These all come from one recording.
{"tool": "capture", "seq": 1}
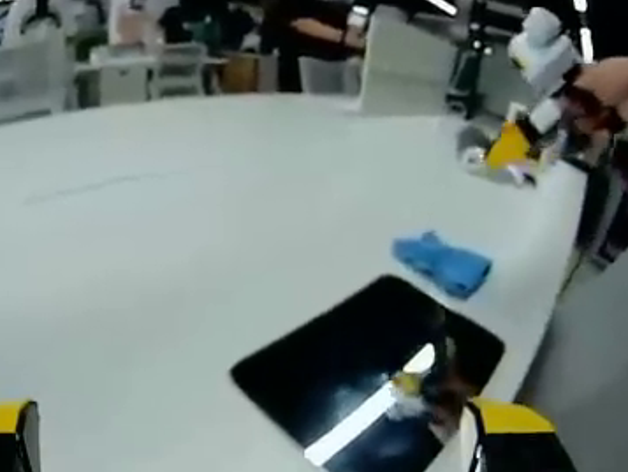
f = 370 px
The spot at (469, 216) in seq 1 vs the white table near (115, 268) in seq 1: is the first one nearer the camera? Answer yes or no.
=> No.
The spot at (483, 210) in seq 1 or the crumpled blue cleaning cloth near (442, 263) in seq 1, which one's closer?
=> The crumpled blue cleaning cloth near (442, 263) in seq 1.
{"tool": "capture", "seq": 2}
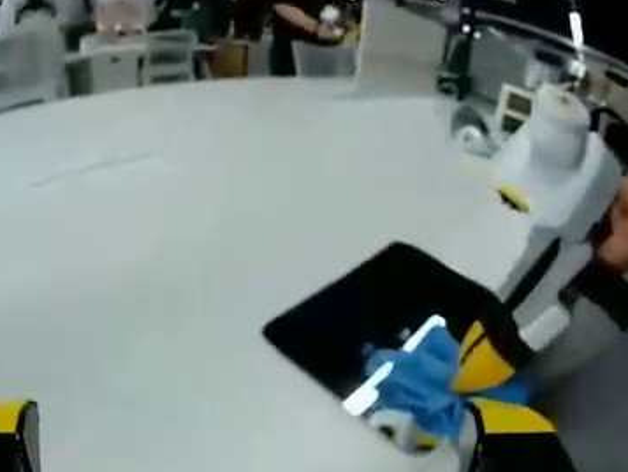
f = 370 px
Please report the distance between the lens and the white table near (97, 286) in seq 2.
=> 29.0 centimeters.
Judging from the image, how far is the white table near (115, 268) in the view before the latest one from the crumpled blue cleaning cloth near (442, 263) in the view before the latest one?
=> 37.4 centimeters.
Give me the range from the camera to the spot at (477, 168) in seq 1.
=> 89.7 centimeters.
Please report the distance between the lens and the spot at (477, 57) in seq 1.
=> 197.3 centimeters.
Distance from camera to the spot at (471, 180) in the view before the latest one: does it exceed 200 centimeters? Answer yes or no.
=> No.
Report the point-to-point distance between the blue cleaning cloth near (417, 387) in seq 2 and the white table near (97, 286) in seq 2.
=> 27.9 centimeters.
